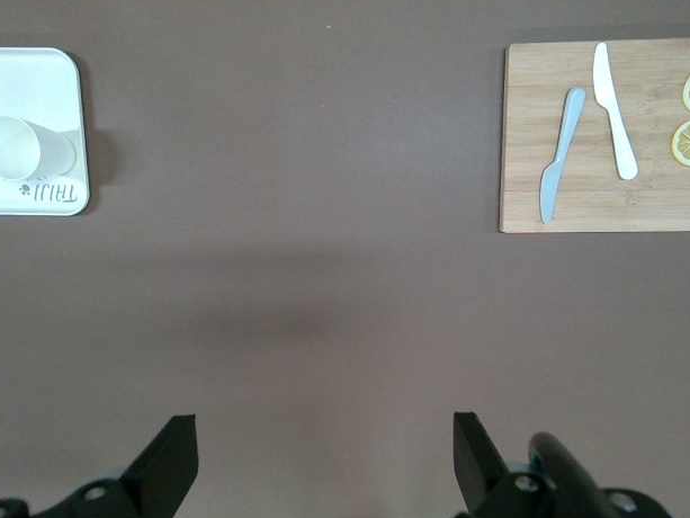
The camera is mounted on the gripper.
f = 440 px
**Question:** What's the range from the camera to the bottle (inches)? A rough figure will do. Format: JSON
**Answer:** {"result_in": null}

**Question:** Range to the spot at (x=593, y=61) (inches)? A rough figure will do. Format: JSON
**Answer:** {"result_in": 22}

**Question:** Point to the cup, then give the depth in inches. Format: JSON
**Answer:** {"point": [24, 146], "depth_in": 24}

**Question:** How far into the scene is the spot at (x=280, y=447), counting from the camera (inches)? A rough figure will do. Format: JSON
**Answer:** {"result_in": 26}

